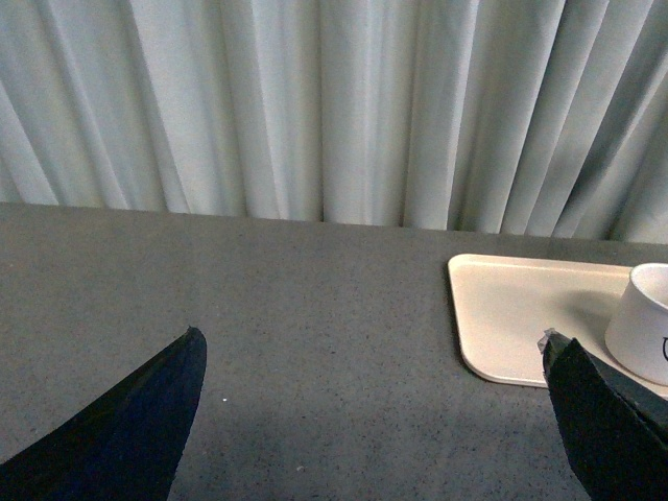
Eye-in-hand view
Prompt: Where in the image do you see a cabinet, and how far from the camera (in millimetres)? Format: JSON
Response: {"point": null, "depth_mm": null}

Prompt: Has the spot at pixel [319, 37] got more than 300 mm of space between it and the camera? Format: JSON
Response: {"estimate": true}

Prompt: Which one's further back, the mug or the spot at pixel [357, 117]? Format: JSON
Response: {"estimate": "spot at pixel [357, 117]"}

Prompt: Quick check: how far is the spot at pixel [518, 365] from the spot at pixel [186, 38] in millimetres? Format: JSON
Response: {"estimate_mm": 580}

